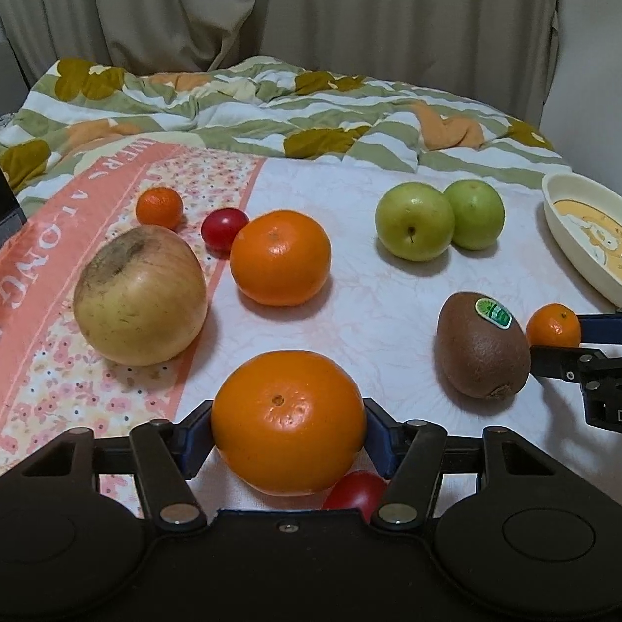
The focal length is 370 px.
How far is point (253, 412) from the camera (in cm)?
12.1
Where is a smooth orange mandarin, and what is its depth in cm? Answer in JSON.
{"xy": [287, 412], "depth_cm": 11.9}
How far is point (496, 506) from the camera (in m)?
0.06
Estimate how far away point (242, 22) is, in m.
0.92
